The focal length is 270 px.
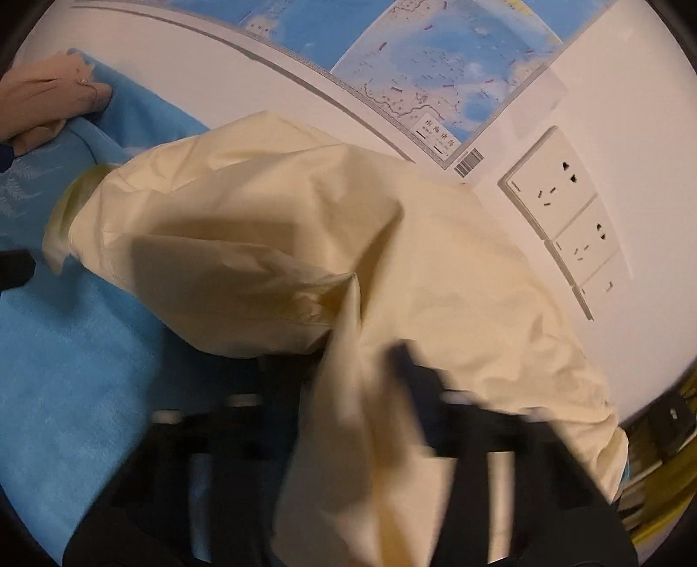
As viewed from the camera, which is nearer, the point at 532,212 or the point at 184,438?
the point at 184,438

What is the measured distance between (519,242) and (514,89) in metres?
0.152

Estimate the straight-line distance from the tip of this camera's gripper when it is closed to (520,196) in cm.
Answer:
21.5

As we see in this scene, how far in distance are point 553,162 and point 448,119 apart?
108 mm

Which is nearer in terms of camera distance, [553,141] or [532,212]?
[553,141]

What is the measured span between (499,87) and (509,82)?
12mm

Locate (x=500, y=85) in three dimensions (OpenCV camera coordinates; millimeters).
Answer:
(128, -170, 158)

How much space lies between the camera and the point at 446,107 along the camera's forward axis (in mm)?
187

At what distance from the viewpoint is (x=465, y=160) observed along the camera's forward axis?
210mm

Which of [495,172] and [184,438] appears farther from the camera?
[495,172]

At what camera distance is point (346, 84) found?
211 millimetres

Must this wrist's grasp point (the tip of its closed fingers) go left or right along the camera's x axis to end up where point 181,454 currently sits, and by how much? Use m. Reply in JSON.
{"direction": "left", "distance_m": 0.049}

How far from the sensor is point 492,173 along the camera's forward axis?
0.209 m

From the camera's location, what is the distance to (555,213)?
204 millimetres

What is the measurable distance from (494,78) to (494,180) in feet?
0.321

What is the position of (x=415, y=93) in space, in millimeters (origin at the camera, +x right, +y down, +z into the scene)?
(56, -169, 191)

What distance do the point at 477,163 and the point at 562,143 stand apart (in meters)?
0.093

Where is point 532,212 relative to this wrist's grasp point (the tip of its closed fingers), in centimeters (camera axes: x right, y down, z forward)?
(17.4, -10.7, 8.5)

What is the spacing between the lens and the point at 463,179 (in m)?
0.222

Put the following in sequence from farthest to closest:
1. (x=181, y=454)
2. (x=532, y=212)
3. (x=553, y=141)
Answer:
(x=532, y=212), (x=553, y=141), (x=181, y=454)

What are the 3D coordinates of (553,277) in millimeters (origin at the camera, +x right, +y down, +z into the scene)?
(224, -8, 239)

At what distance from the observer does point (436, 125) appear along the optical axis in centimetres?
20.1

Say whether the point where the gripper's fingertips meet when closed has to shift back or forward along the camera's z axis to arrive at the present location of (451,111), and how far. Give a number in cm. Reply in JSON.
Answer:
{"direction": "forward", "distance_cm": 5.8}

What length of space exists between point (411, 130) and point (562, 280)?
0.228 meters

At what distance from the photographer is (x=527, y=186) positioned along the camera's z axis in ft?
0.663

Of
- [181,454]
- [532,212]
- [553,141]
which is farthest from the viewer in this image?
[532,212]

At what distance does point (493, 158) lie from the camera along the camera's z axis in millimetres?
200
